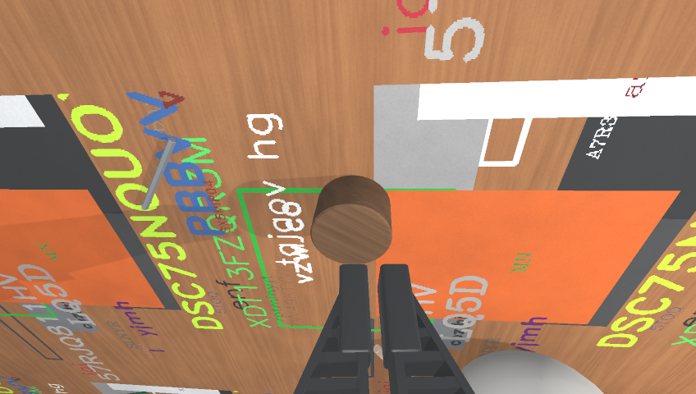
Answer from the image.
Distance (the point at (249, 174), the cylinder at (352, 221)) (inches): 2.2
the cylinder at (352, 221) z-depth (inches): 5.1
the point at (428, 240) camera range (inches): 6.4
